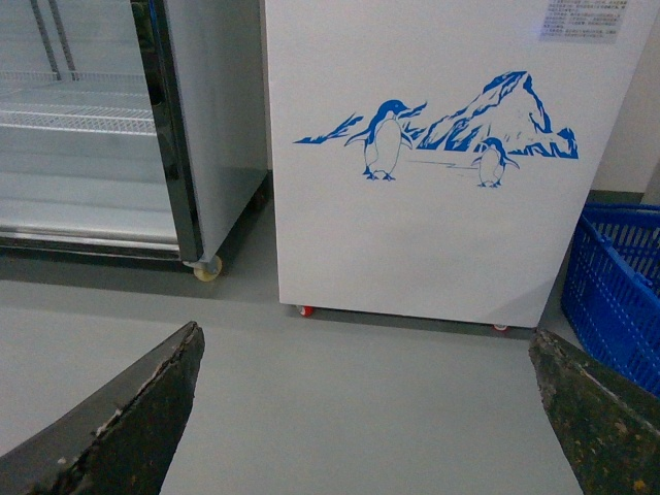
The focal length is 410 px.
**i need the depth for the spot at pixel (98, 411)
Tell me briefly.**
The distance from the camera to the spot at pixel (98, 411) is 6.8 centimeters.

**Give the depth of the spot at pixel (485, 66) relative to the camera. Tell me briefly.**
Along the camera's viewing axis, the spot at pixel (485, 66) is 55.5 centimeters out.

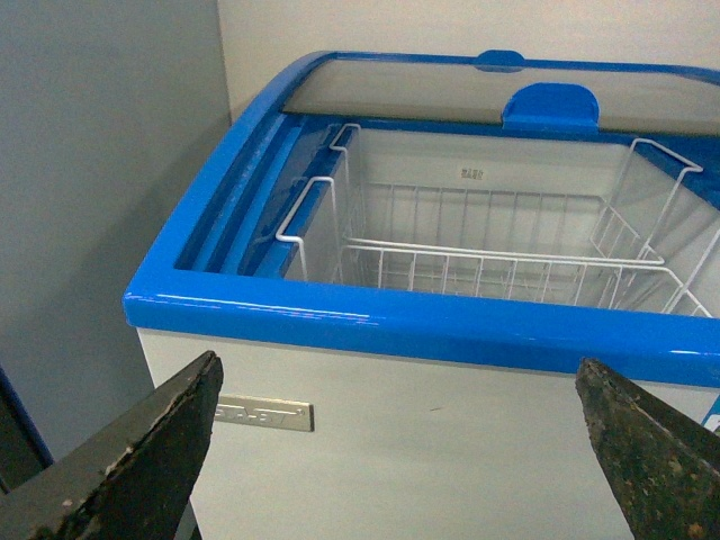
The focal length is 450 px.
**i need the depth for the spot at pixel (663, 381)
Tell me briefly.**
The distance from the camera to the spot at pixel (663, 381) is 22.4 centimeters.

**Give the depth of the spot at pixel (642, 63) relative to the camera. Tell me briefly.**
Along the camera's viewing axis, the spot at pixel (642, 63) is 68.0 centimeters out.

